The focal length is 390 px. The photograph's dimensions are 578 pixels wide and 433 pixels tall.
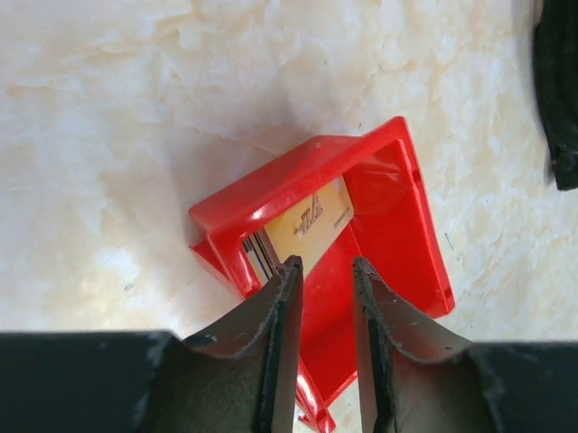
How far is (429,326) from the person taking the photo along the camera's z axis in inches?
3.30

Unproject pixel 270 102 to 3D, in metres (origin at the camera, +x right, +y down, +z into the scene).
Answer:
(-0.011, -0.072, 0.246)

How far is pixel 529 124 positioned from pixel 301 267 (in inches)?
15.08

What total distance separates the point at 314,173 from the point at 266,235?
4.2cm

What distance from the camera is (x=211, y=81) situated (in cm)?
22.7

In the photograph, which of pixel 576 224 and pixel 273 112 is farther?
pixel 576 224

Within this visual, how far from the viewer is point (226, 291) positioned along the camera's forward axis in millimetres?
257

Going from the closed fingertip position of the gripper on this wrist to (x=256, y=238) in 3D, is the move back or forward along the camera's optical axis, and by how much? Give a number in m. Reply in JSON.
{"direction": "forward", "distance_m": 0.042}

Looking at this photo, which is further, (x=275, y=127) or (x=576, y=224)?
(x=576, y=224)

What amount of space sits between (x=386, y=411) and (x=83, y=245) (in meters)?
0.195

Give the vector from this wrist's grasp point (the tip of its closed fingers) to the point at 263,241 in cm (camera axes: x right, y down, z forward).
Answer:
(-2.7, -0.7, 4.7)

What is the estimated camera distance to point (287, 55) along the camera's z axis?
0.806 feet

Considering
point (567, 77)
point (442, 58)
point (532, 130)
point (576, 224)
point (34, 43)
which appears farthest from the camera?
point (576, 224)

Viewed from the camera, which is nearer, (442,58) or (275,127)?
(275,127)

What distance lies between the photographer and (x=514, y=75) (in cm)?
36.7

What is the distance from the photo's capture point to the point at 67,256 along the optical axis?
0.687ft

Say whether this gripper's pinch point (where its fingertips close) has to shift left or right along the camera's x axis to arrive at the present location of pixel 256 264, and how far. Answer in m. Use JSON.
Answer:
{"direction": "left", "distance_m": 0.030}

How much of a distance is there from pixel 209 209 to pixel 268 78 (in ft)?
0.298

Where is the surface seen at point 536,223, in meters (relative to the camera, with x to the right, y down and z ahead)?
(0.301, 0.008, 0.445)

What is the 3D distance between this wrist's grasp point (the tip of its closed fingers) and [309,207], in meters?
0.084

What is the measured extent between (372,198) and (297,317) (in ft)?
0.475

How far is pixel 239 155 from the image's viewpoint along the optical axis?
0.798 ft

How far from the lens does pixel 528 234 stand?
1.443 ft

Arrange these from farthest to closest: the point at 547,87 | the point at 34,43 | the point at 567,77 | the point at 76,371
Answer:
the point at 547,87, the point at 567,77, the point at 34,43, the point at 76,371

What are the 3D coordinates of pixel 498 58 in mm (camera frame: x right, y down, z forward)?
(198, -150, 349)

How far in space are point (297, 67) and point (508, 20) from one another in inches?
9.42

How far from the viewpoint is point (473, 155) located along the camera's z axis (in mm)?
358
